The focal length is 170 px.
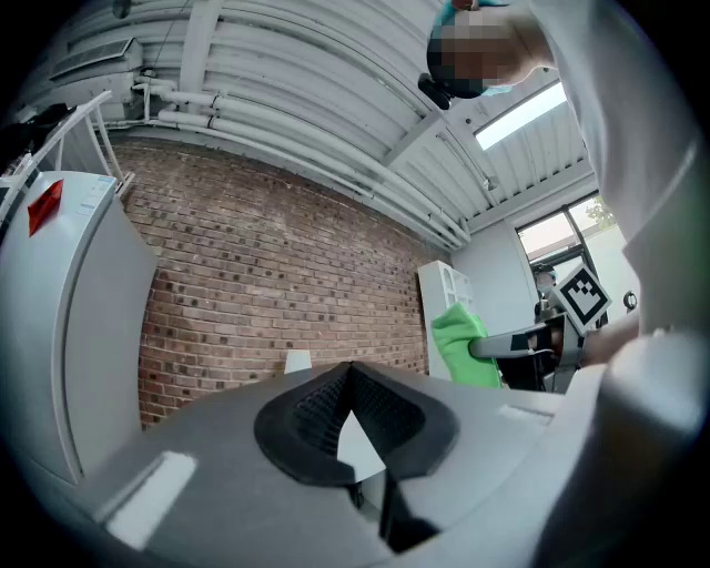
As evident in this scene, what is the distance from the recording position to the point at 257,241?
990mm

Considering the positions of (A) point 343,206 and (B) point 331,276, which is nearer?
(B) point 331,276

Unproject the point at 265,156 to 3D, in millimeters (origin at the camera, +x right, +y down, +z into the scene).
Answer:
(-766, -1091, 1178)

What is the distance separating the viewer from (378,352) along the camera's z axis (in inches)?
50.41

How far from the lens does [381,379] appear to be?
0.082 metres

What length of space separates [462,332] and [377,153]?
6.625 feet

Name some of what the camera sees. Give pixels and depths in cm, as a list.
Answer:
- cloth (462,344): 20.5 cm

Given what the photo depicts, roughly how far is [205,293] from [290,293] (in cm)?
49.1

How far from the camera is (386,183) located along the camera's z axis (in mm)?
1649

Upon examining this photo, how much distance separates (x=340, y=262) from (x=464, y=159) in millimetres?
2078

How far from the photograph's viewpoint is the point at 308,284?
111.8 cm

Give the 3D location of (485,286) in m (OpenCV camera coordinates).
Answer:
(2.185, 0.104, 2.335)

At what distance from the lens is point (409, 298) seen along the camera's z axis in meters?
1.738

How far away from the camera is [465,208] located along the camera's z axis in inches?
96.21

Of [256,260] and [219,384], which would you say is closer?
[219,384]

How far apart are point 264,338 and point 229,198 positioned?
979 mm

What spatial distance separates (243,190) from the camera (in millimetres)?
1019
